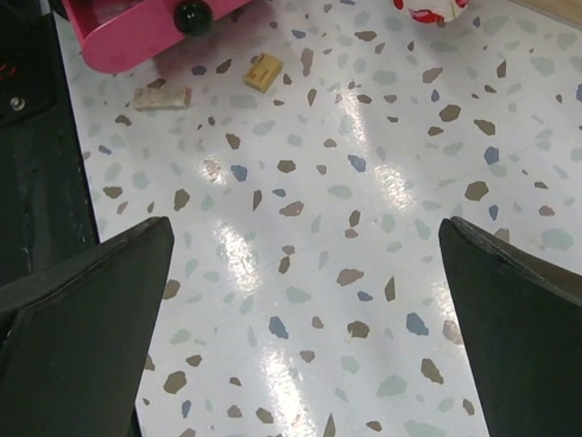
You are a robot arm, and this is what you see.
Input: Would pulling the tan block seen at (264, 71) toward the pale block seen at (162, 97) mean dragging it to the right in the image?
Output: No
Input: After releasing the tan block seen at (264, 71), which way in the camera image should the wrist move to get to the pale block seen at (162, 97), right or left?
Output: Left
